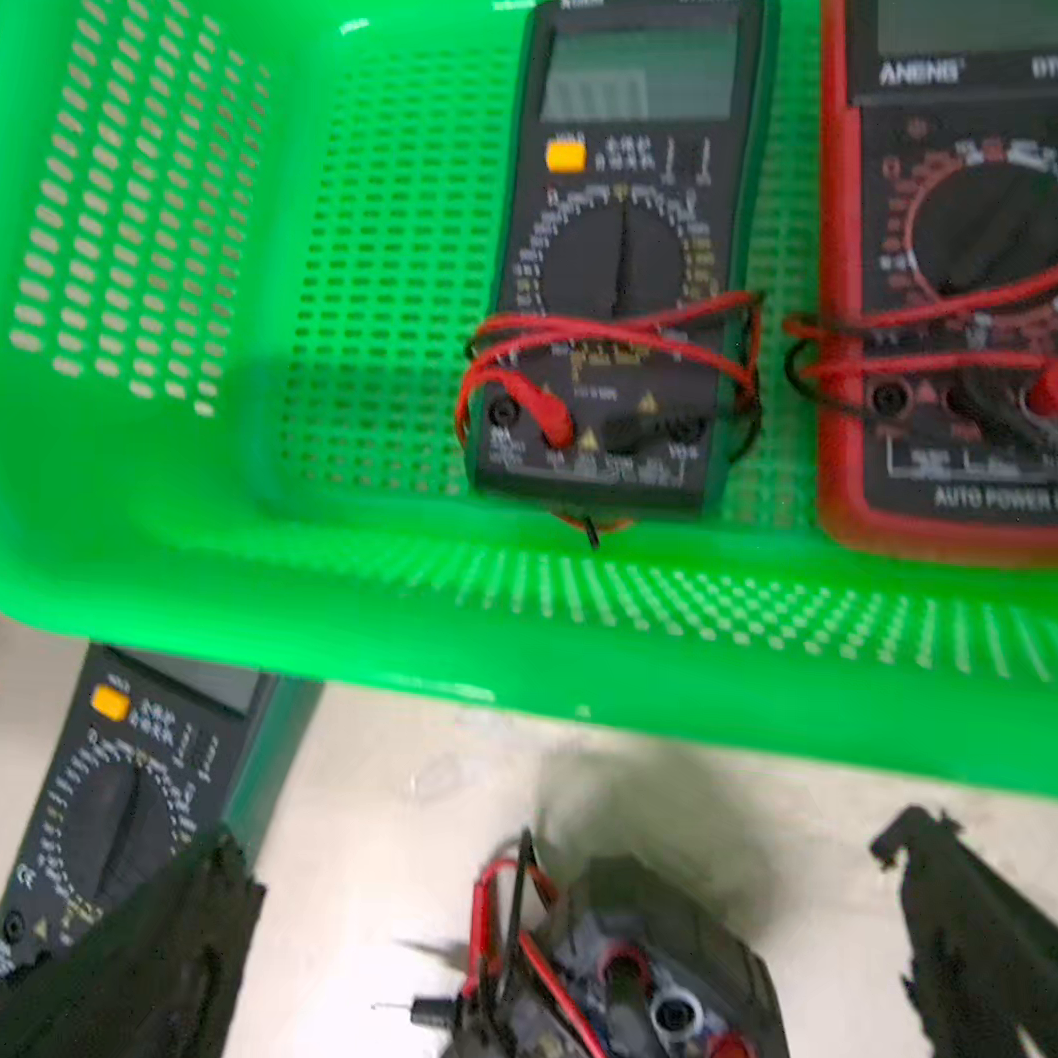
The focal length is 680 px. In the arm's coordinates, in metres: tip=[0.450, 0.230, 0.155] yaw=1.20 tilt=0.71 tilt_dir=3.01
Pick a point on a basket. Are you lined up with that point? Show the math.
Basket: pixel (206, 287)
Where the gripper would land, going straight down: (654, 740)
Gap right in the picture ~ -0.164 m
Gap up in the picture ~ 0.151 m
Picture right, in the arm's axes = (cos(yaw), sin(yaw)) = (cos(1.20), sin(1.20)) = (0.362, 0.932)
Picture up, in the arm's axes = (-sin(yaw), cos(yaw)) = (-0.932, 0.362)
Move = gap right * picture right + gap up * picture up = -0.164 * (0.362, 0.932) + 0.151 * (-0.932, 0.362) = (-0.200, -0.098) m
New position = tip + move = (0.450, 0.230) + (-0.200, -0.098) = (0.250, 0.132) m
Distance to move = sqrt((-0.200)**2 + (-0.098)**2) = 0.223 m
Lined up (within 0.02 m)? 0.223 >= 0.02, so no
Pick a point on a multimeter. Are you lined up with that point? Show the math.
Multimeter: pixel (606, 412)
Where the gripper would land, going straight down: (654, 740)
Gap right in the picture ~ -0.008 m
Gap up in the picture ~ 0.093 m
Picture right, in the arm's axes = (cos(yaw), sin(yaw)) = (cos(1.20), sin(1.20)) = (0.362, 0.932)
Picture up, in the arm's axes = (-sin(yaw), cos(yaw)) = (-0.932, 0.362)
Move = gap right * picture right + gap up * picture up = -0.008 * (0.362, 0.932) + 0.093 * (-0.932, 0.362) = (-0.090, 0.026) m
New position = tip + move = (0.450, 0.230) + (-0.090, 0.026) = (0.360, 0.256) m
Distance to move = sqrt((-0.090)**2 + 0.026**2) = 0.094 m
Lined up (within 0.02 m)? 0.094 >= 0.02, so no
